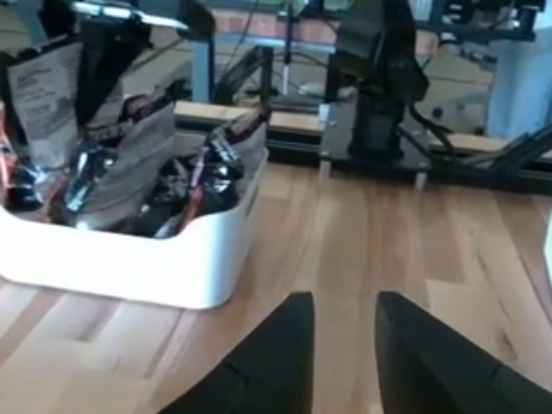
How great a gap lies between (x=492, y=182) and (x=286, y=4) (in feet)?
4.036

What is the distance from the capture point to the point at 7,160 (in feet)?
1.185

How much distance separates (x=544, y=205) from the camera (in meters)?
0.596

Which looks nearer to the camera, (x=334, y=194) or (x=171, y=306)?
(x=171, y=306)

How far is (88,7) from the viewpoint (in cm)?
36.2

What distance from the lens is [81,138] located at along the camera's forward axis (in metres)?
0.375

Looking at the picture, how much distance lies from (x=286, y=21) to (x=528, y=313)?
138.2 centimetres

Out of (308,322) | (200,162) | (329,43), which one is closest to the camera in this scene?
(308,322)

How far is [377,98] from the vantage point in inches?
23.79

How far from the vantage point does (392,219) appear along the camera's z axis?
0.545m

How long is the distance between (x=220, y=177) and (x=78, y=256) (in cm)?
11.2

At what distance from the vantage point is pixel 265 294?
0.423 m

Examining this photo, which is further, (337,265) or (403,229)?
(403,229)

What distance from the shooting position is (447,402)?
67 millimetres

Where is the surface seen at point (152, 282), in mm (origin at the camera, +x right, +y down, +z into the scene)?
(-85, 52, 386)

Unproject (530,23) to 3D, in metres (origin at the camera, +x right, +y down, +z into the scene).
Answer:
(0.772, -0.558, 1.663)

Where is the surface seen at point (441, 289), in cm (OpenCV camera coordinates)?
(13.3, 6.7, 44.1)

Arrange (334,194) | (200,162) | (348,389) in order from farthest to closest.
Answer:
(334,194) → (200,162) → (348,389)

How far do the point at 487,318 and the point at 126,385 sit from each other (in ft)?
0.855

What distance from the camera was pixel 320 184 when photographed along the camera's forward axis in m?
0.611

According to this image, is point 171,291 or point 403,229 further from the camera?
point 403,229

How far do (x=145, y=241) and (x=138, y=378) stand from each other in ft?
0.285

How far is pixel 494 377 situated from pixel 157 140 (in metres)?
0.362
